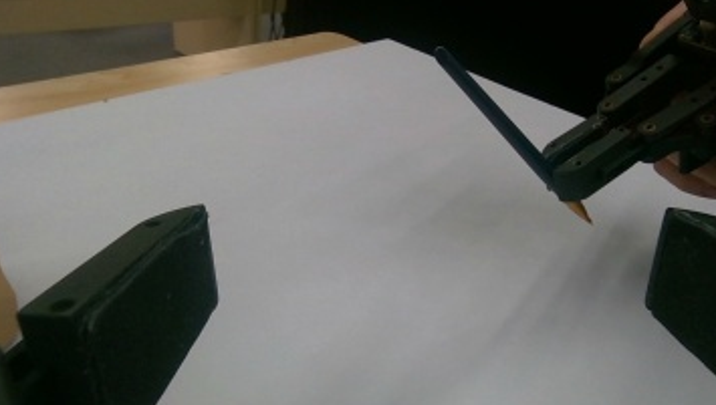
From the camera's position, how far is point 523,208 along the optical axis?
0.328m

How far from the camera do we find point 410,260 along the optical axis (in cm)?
26.1

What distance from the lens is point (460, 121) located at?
1.427 ft

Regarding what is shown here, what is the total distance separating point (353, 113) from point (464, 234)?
7.03 inches

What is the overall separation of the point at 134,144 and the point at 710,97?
0.341m

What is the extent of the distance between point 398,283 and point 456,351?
0.051m

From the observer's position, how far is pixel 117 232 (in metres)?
0.244

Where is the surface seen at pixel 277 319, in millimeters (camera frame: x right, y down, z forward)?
(-39, 57, 213)

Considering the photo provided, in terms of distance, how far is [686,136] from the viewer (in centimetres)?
18.9

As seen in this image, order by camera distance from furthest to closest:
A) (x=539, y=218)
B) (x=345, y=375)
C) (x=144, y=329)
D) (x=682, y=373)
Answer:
(x=539, y=218) → (x=682, y=373) → (x=345, y=375) → (x=144, y=329)

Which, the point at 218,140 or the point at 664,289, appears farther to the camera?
the point at 218,140

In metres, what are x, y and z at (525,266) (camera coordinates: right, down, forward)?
(0.108, 0.041, 0.273)

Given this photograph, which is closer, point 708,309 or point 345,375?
point 708,309

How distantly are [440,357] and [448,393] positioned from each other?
0.019 m

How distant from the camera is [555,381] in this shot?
20.6cm

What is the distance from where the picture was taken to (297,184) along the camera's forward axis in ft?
1.011

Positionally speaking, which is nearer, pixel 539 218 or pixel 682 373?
pixel 682 373

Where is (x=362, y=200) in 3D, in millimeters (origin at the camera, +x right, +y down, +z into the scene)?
(3, -1, 304)

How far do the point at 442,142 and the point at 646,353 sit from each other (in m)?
0.231

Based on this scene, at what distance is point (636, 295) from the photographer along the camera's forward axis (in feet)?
0.876

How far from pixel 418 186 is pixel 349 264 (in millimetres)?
106

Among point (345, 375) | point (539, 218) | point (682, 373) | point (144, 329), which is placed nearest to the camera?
point (144, 329)

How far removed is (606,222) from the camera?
0.330m
